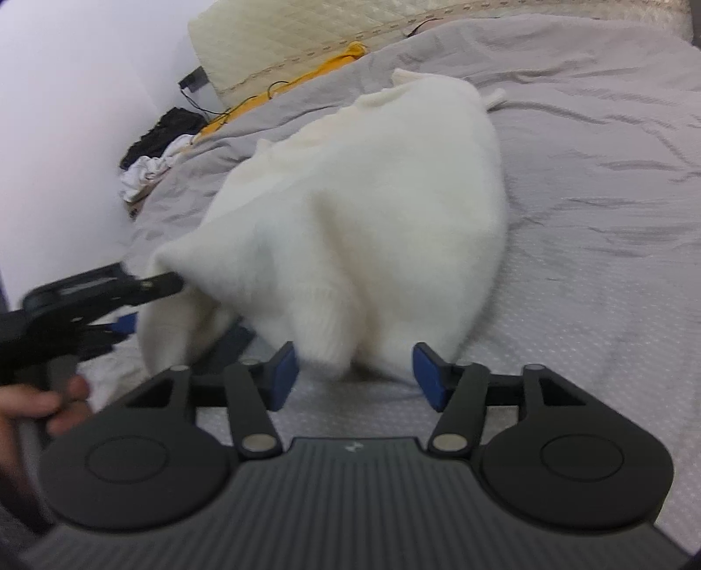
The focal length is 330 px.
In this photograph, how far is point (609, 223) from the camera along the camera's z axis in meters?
0.205

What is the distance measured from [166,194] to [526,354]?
907mm

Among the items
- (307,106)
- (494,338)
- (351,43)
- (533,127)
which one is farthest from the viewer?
(351,43)

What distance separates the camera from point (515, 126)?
367 millimetres

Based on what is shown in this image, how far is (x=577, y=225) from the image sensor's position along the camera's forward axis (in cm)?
22.0

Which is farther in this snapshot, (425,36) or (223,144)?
(223,144)

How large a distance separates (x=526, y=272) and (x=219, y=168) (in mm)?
727

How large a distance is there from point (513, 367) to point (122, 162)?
1.482 meters

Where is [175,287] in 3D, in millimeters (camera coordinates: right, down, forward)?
(-138, 11, 220)

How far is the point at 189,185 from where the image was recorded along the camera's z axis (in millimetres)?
732

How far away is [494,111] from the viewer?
424 millimetres

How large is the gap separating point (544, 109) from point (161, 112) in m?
1.600

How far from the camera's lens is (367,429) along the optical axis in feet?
0.593

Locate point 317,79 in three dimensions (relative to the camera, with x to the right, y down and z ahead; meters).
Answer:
(-0.094, -0.462, 0.675)

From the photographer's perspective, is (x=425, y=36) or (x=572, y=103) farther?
(x=425, y=36)

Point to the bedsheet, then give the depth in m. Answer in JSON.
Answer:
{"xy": [592, 197], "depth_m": 0.233}

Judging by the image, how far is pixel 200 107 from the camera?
3.844 ft

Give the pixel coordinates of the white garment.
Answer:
[373,197]

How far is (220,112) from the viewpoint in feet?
3.742
